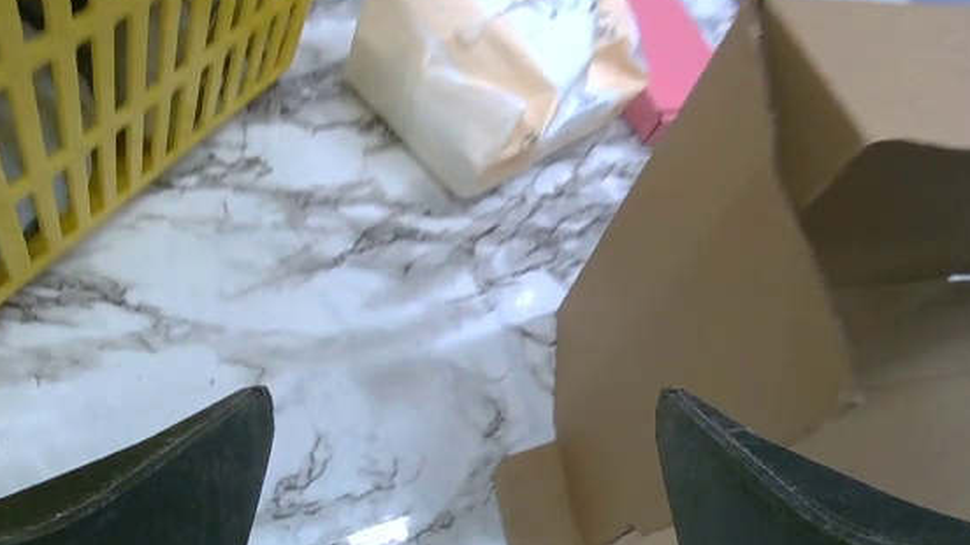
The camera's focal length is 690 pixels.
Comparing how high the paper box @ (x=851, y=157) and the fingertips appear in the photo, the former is higher.
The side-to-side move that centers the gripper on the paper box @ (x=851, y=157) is 9.3 centimetres right.
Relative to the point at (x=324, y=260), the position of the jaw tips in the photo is lower.
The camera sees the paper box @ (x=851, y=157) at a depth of 16.5 centimetres.
